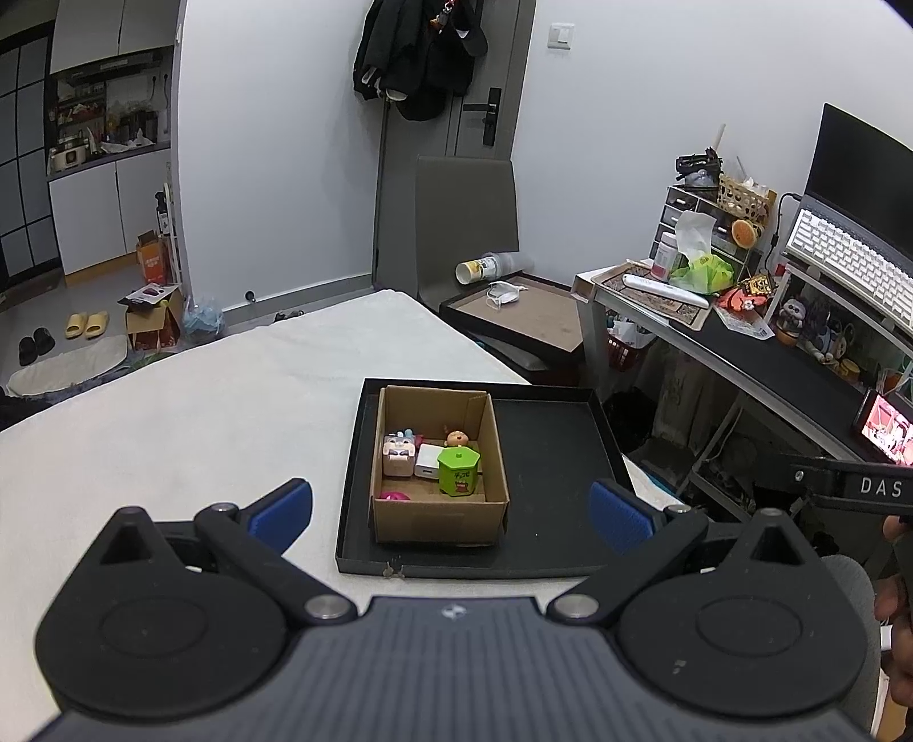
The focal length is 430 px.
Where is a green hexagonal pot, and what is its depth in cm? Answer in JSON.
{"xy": [457, 471], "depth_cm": 55.3}
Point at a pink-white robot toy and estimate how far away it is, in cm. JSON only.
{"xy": [397, 455], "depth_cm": 57.1}
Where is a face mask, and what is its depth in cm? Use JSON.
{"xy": [504, 294], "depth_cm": 118.1}
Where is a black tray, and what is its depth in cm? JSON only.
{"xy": [547, 457], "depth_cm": 66.9}
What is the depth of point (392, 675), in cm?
4.6
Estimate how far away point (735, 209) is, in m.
0.679
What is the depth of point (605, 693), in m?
0.041
